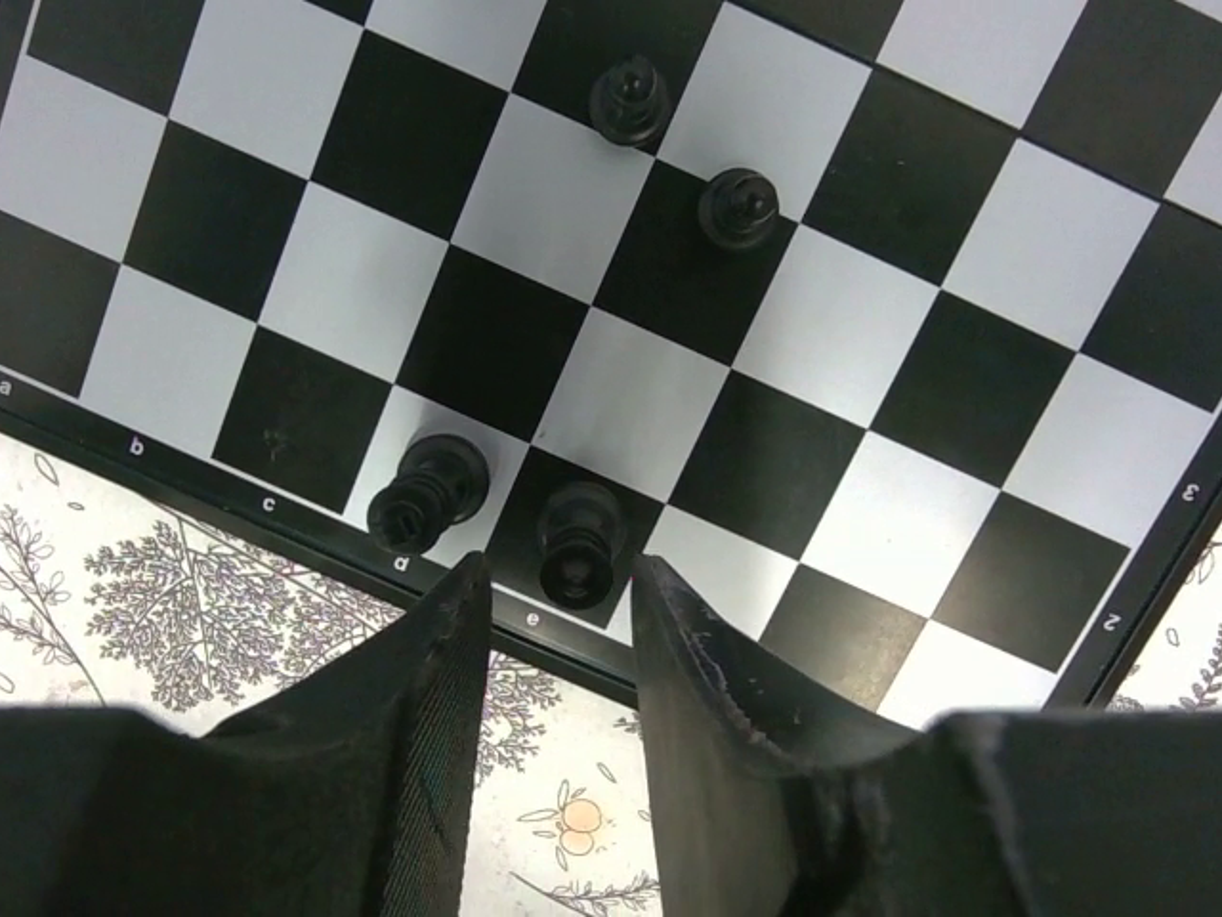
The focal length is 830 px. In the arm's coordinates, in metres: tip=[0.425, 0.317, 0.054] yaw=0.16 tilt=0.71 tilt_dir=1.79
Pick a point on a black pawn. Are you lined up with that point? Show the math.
Black pawn: at (432, 497)
Going straight down, the gripper lands at: (563, 567)
Error right in the picture ≈ -0.023 m
Error up in the picture ≈ 0.013 m
Picture right, in the arm's axes = (cos(yaw), sin(yaw)) = (cos(0.16), sin(0.16)) = (0.987, 0.159)
Picture up, in the arm's axes = (-sin(yaw), cos(yaw)) = (-0.159, 0.987)
Move = error right × picture right + error up × picture up = -0.023 × (0.987, 0.159) + 0.013 × (-0.159, 0.987) = (-0.025, 0.009) m
New position = tip + move = (0.425, 0.317) + (-0.025, 0.009) = (0.400, 0.326) m
Length of the move = √((-0.025)² + 0.009²) = 0.027 m
Lined up (within 0.02 m)? 0.027 ≥ 0.02, so no
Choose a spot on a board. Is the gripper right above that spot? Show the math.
Board: at (298, 247)
Going straight down, the gripper lands at: (563, 567)
Error right in the picture ≈ -0.056 m
Error up in the picture ≈ 0.060 m
Picture right, in the arm's axes = (cos(yaw), sin(yaw)) = (cos(0.16), sin(0.16)) = (0.987, 0.159)
Picture up, in the arm's axes = (-sin(yaw), cos(yaw)) = (-0.159, 0.987)
Move = error right × picture right + error up × picture up = -0.056 × (0.987, 0.159) + 0.060 × (-0.159, 0.987) = (-0.065, 0.050) m
New position = tip + move = (0.425, 0.317) + (-0.065, 0.050) = (0.360, 0.367) m
Length of the move = √((-0.065)² + 0.050²) = 0.082 m
Lined up (within 0.02 m)? 0.082 ≥ 0.02, so no
